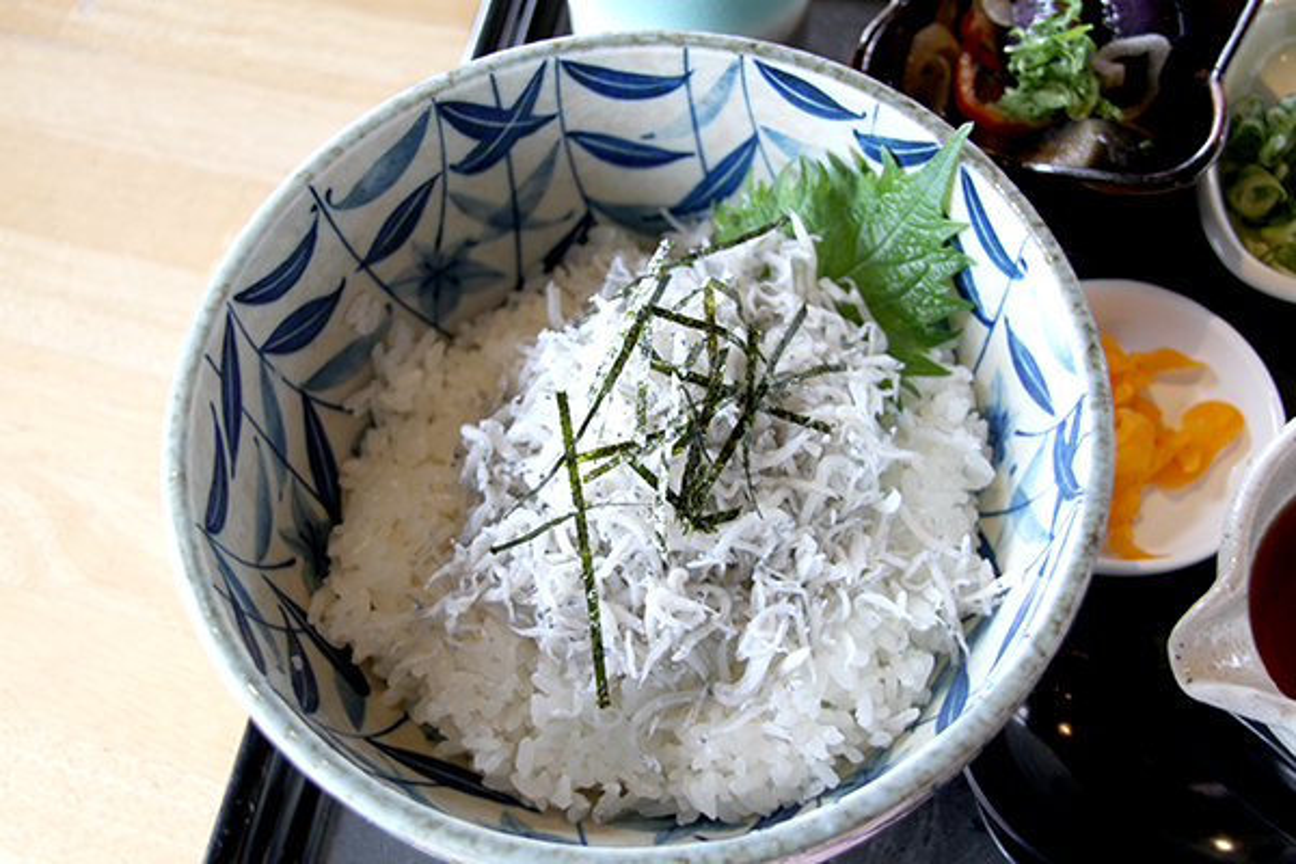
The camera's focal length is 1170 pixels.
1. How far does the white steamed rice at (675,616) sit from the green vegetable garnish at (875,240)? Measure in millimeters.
About 90 mm
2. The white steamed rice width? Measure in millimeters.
About 123 mm
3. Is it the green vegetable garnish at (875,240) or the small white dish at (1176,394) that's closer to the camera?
The green vegetable garnish
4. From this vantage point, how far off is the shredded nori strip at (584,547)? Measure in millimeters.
About 211 mm
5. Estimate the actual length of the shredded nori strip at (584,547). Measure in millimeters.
About 59 mm
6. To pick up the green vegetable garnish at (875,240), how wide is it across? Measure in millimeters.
About 48 mm
